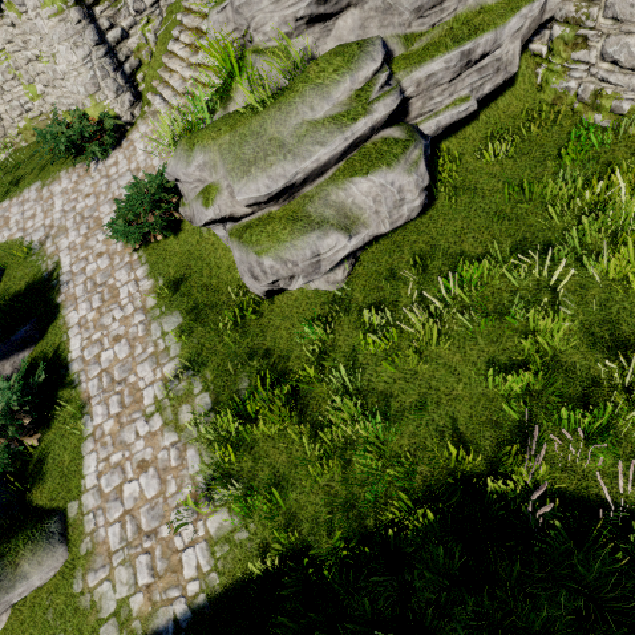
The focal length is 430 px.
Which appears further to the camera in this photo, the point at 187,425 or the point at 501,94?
the point at 501,94

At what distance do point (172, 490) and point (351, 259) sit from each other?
183 inches

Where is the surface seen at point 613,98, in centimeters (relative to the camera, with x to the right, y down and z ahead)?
(474, -350, 733)

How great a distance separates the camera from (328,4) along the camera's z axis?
6.55 metres

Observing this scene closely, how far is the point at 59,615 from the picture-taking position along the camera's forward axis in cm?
535

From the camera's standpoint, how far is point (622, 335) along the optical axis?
5.40 m

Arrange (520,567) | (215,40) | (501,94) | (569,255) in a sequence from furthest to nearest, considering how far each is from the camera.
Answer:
(501,94)
(215,40)
(569,255)
(520,567)

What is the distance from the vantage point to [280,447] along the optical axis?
5905mm

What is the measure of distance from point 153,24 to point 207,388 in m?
11.7

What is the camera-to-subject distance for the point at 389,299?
22.6 ft

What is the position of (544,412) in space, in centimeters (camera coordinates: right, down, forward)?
(268, 114, 518)

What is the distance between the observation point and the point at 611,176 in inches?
273

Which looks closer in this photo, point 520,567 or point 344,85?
point 520,567

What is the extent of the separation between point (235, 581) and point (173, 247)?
6411 mm

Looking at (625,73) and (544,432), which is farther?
(625,73)

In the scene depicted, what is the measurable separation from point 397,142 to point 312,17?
2346 mm

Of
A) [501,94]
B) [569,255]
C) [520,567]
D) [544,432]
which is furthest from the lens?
[501,94]

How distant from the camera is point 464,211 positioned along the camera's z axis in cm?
750

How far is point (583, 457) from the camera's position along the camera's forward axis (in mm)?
4477

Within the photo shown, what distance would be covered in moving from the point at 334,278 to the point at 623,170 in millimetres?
4419

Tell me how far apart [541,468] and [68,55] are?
14.5 m

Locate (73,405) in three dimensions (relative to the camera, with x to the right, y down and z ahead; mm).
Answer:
(-4402, 1598, 7346)

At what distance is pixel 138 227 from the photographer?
8640mm
